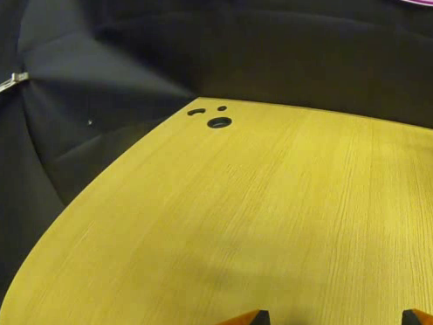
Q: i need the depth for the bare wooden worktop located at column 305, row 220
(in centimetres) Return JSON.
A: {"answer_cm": 35.7}
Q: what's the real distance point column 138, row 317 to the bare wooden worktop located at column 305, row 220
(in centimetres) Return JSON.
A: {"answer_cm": 26.0}
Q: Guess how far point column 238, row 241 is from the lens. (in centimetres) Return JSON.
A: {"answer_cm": 34.5}
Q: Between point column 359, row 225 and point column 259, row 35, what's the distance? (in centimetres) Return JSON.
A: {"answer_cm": 47.8}
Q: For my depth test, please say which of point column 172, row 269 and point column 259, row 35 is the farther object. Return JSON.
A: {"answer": "point column 259, row 35"}
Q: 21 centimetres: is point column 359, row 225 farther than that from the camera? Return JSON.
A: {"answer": true}
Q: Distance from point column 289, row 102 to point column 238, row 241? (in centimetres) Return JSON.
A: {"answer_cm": 44.3}
